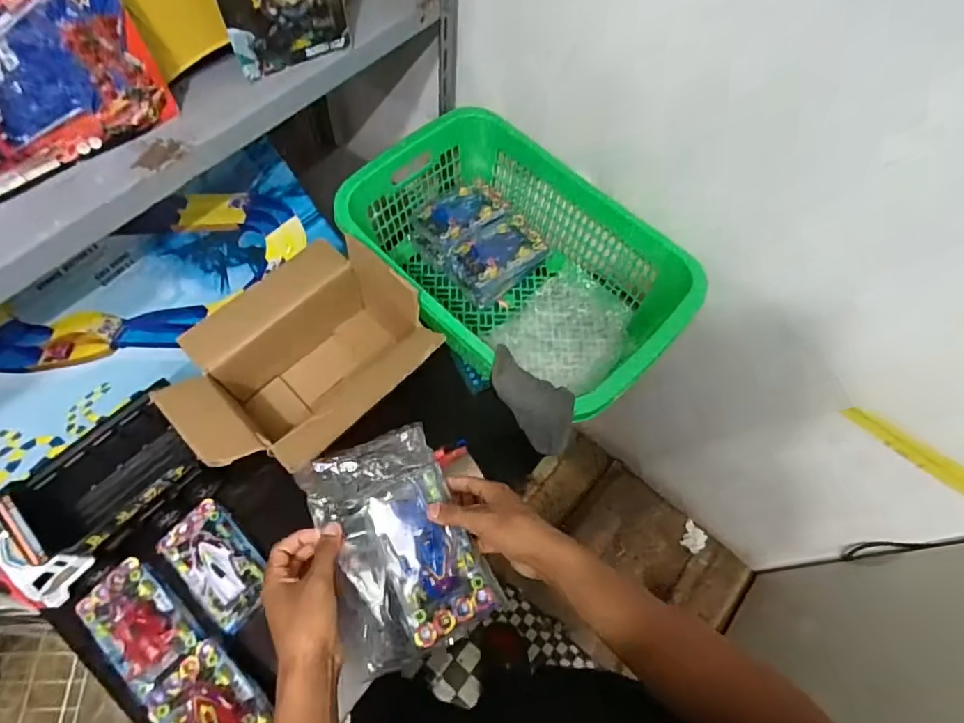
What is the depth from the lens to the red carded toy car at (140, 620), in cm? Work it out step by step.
Opposite edges: (97, 584), (173, 664)
Actual size across the line of sight ≈ 15.3 cm
Size in the image = √((173 - 97)² + (664 - 584)²) = 110 px
Focal length ≈ 520 px
Distance = focal length × actual size / size in the image = 520 × 15.3 / 110 = 72.3 cm
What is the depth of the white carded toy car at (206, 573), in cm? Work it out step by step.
Opposite edges: (183, 518), (255, 610)
Actual size across the line of sight ≈ 16.9 cm
Size in the image = √((255 - 183)² + (610 - 518)²) = 117 px
Distance = focal length × actual size / size in the image = 520 × 16.9 / 117 = 75.1 cm
